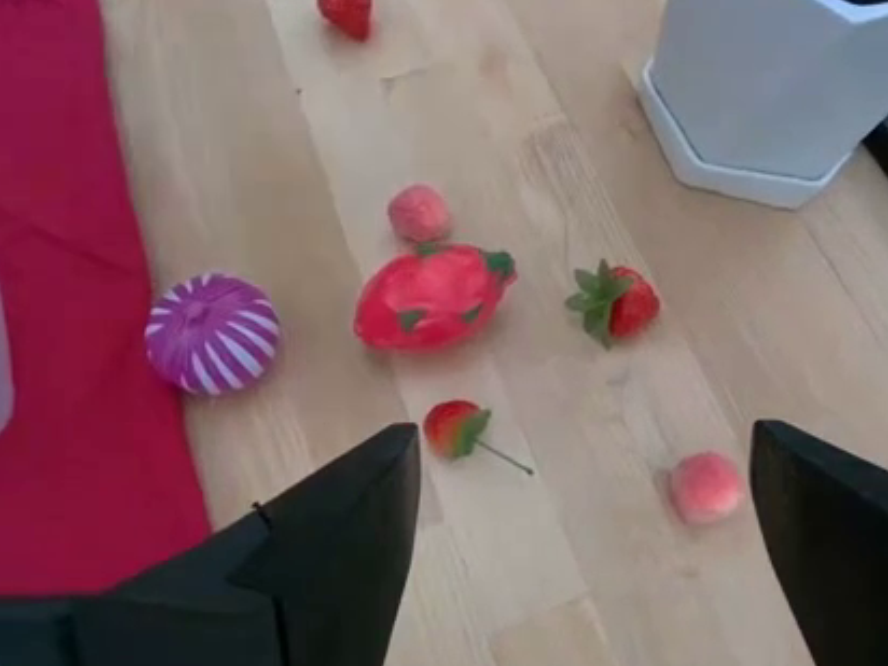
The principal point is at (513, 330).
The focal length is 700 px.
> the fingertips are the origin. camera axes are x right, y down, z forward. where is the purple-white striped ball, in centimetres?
(-13.8, -1.9, 18.5)
